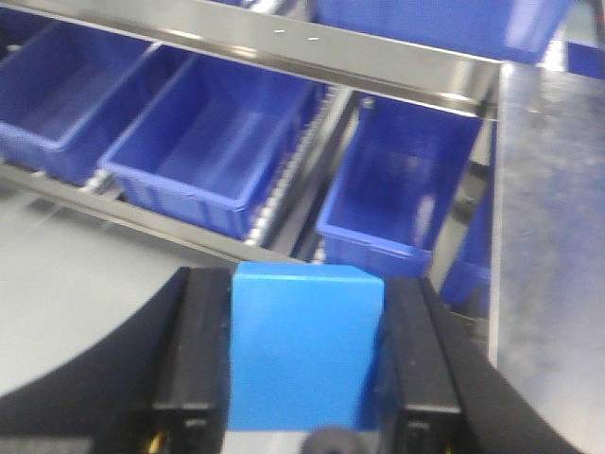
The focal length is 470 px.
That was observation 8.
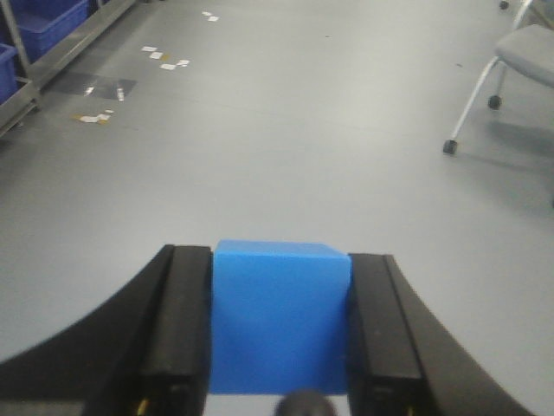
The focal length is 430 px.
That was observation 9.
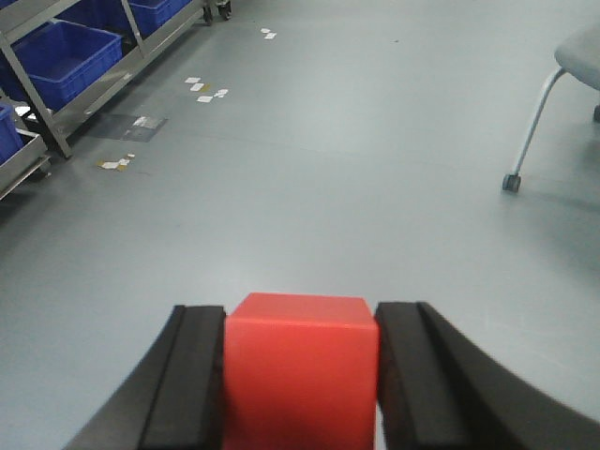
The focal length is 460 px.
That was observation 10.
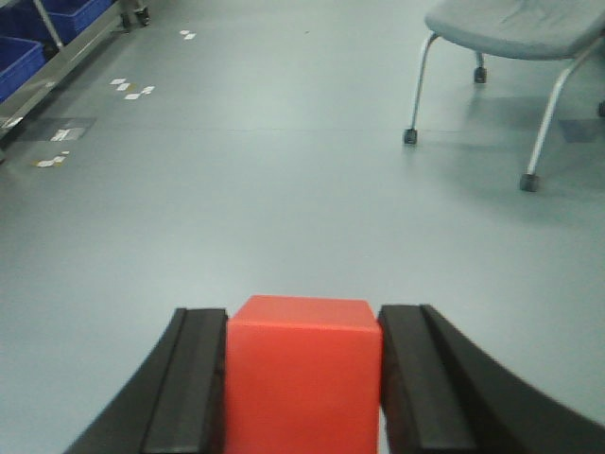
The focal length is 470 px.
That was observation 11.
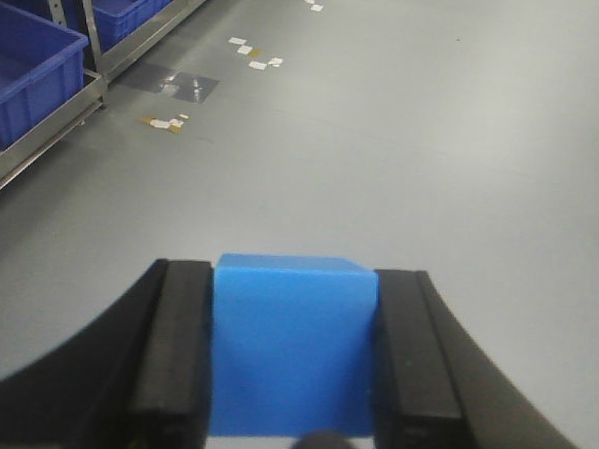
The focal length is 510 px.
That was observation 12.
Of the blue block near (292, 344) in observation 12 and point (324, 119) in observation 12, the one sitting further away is point (324, 119) in observation 12.
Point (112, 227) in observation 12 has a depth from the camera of 1322 mm.
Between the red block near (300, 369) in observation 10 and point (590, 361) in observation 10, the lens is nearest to the red block near (300, 369) in observation 10.
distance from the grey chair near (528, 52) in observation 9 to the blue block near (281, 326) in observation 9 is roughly 1771 mm
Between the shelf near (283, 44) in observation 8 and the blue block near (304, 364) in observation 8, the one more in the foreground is the blue block.
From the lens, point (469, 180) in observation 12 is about 1711 mm away.
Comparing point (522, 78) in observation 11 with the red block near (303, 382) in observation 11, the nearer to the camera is the red block near (303, 382) in observation 11.
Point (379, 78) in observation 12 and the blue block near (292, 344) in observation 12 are 2249 mm apart.
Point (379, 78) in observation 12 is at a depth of 2232 mm.
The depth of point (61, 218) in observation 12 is 1364 mm.
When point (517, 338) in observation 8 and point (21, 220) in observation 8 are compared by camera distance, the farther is point (21, 220) in observation 8.
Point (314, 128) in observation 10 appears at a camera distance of 1856 mm.
